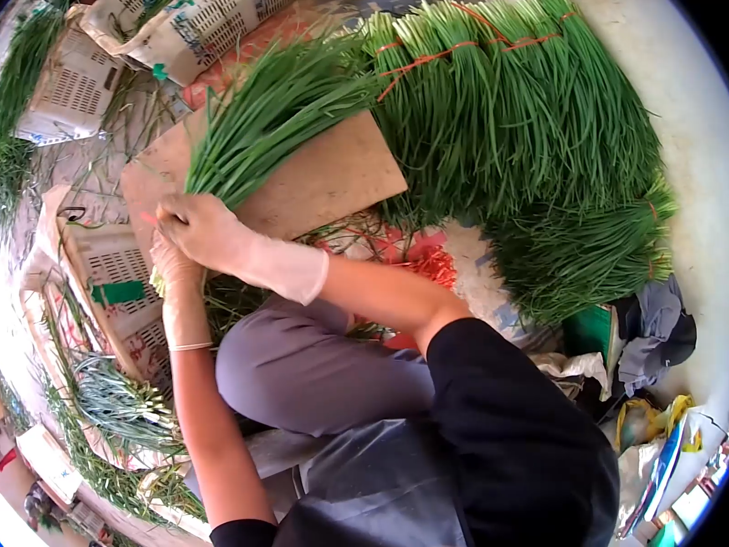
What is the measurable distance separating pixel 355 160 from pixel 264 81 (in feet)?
0.62

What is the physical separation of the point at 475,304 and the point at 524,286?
0.560 ft

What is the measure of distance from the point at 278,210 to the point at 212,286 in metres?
0.42

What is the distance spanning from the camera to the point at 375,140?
16.43 inches

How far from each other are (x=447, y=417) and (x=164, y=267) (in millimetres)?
375

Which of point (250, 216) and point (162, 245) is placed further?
point (250, 216)

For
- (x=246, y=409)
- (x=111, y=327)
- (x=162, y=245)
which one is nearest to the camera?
(x=246, y=409)

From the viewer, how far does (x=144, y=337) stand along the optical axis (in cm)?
50.0

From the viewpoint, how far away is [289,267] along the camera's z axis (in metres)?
0.26

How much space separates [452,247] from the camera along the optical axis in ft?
2.60

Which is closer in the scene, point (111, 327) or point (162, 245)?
point (162, 245)

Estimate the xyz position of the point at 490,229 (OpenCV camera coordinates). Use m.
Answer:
(0.384, -0.132, 0.785)

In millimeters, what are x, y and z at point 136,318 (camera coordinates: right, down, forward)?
(-541, 108, 497)

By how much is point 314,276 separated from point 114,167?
36.99 inches

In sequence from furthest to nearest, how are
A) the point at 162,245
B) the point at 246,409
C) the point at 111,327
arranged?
the point at 111,327 → the point at 162,245 → the point at 246,409

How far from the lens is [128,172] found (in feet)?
1.22

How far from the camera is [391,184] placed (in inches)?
16.86

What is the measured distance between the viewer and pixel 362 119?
40.8 cm

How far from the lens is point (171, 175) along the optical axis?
38.6 centimetres

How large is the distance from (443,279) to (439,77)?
509 mm

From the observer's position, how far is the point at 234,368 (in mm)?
244

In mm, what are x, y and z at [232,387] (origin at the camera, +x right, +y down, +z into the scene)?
(-133, 118, 246)

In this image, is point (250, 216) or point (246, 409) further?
point (250, 216)
